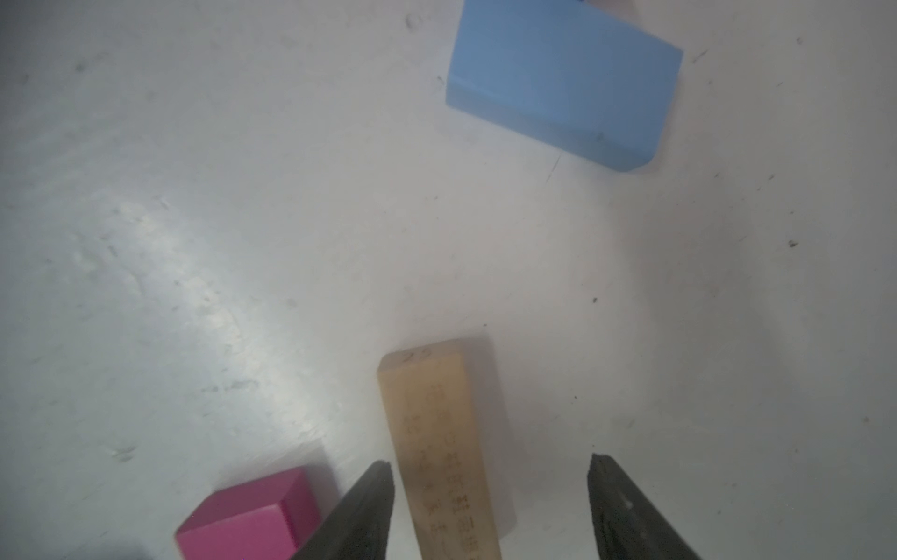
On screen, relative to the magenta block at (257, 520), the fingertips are higher.
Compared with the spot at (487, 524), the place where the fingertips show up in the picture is higher.
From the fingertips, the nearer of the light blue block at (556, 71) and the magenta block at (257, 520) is the magenta block.
